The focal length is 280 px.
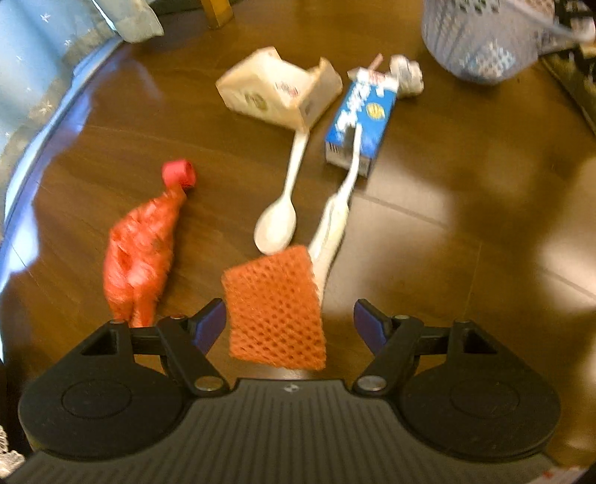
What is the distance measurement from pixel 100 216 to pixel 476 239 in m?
0.453

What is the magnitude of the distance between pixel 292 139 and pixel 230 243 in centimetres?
13.4

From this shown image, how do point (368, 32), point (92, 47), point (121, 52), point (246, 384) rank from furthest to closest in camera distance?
point (121, 52), point (92, 47), point (368, 32), point (246, 384)

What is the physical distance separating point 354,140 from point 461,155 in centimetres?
14.3

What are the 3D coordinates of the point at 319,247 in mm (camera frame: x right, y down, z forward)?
(23, 8, 232)

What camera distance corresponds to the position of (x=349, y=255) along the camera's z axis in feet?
0.828

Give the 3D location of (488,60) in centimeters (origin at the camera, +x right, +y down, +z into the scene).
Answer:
(27.4, -24.6, 25.0)

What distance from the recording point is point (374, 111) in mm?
251

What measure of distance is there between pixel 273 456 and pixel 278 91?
0.279m

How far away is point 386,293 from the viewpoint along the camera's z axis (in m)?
0.237

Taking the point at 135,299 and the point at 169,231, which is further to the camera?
the point at 169,231

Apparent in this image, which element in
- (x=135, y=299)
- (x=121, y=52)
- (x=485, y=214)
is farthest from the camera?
(x=121, y=52)

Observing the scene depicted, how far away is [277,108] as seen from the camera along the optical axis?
0.262m

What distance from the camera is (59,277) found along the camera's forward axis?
0.294m

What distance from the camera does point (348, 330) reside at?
233 mm

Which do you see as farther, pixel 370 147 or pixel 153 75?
pixel 153 75

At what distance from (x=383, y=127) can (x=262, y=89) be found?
0.420 feet

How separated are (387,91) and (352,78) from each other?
5.6 centimetres

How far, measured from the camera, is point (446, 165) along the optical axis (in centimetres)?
26.5

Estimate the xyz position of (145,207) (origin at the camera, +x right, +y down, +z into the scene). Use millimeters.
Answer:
(-144, -30, 247)

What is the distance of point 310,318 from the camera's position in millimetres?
212

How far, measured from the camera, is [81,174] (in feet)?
1.125

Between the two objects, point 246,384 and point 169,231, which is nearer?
point 246,384
